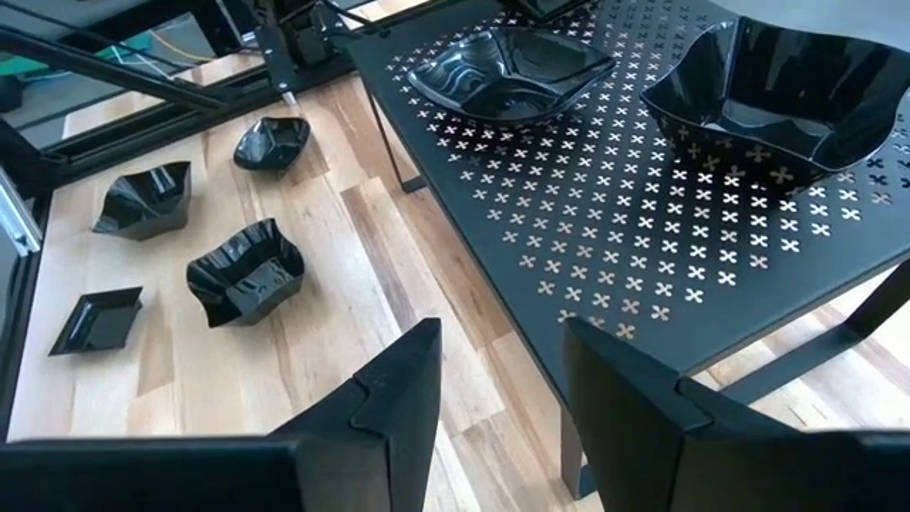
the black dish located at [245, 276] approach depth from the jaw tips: 280 mm
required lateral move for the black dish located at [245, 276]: left
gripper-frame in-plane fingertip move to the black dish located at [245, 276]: left: 206 mm and down: 105 mm
